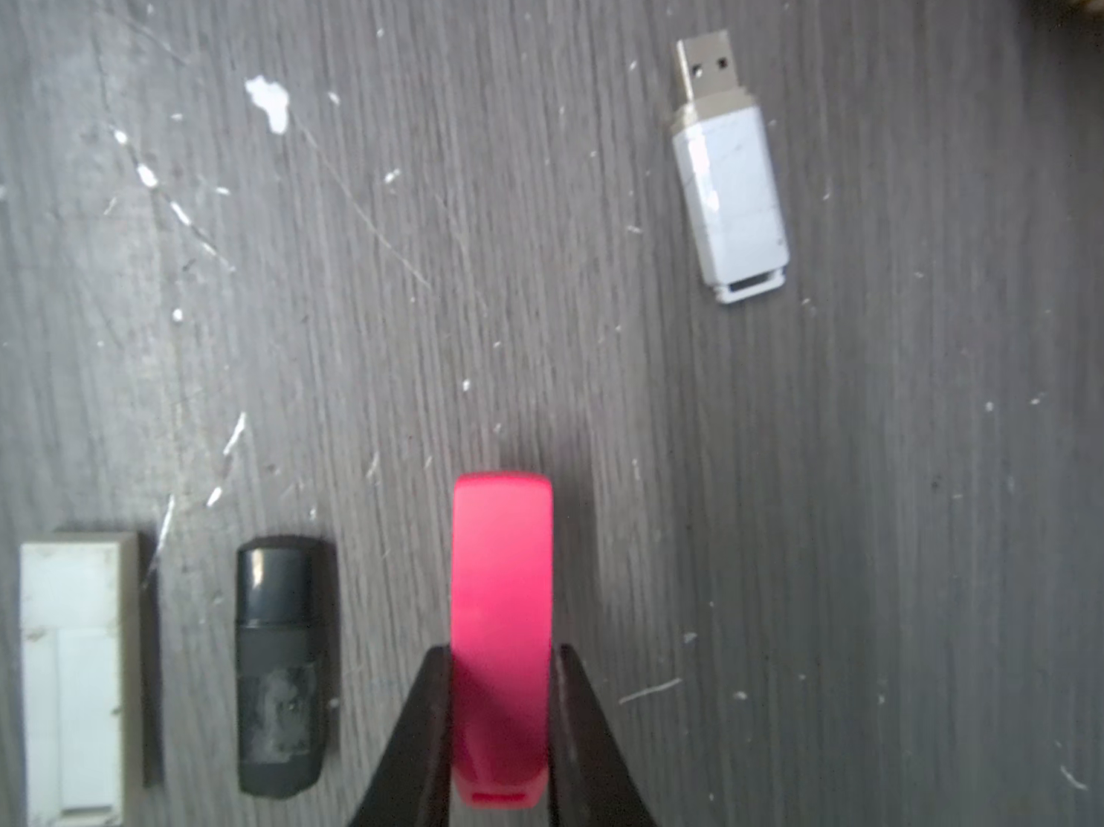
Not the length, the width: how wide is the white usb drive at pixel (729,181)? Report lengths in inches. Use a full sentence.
The span of the white usb drive at pixel (729,181) from edge to edge is 0.8 in.

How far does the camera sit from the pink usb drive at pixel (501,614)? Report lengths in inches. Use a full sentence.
Relative to the camera, the pink usb drive at pixel (501,614) sits at a depth of 3.4 in.

